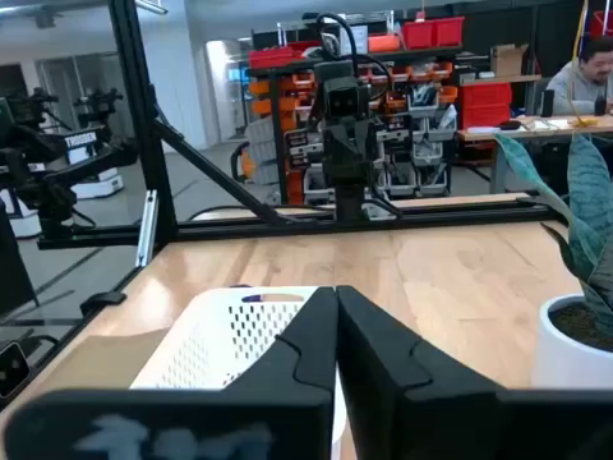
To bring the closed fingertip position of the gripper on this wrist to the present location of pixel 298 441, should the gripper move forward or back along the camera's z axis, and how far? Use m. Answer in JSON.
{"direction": "back", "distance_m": 0.075}

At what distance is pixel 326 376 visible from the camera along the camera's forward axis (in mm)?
60

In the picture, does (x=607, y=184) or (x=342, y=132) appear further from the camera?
(x=342, y=132)

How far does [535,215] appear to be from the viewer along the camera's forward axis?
0.717m

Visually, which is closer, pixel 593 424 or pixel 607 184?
pixel 593 424

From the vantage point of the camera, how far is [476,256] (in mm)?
615

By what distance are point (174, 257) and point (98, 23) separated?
4.455m

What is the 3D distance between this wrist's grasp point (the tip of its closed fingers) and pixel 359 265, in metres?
0.508

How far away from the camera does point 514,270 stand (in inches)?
22.31

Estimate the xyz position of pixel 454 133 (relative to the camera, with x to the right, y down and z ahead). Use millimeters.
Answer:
(728, -476, 2043)

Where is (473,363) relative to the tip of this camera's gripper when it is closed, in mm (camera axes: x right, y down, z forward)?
(153, 109, 286)

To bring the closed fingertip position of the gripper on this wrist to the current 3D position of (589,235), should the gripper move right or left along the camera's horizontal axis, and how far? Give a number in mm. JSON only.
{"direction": "right", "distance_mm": 209}

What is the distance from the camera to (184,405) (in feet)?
0.109

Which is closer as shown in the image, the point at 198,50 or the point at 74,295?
the point at 74,295

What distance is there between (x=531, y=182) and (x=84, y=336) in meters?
0.490

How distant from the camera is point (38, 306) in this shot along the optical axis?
6.885 ft

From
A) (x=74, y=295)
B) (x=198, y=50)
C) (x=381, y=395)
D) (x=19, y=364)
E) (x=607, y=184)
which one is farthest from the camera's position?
(x=198, y=50)

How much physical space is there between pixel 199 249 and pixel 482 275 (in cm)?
44.9

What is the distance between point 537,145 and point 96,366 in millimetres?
2180

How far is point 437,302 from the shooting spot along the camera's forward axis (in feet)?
1.655

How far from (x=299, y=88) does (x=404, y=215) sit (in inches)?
73.15

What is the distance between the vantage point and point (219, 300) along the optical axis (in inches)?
15.92

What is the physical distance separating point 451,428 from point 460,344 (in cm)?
41.7

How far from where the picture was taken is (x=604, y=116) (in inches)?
86.98

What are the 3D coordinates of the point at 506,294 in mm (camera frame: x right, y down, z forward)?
(247, 80, 512)

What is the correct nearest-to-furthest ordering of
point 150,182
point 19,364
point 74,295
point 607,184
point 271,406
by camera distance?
point 271,406 → point 607,184 → point 19,364 → point 150,182 → point 74,295

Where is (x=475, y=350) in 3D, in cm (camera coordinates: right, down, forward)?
(16.9, 12.1, 41.4)
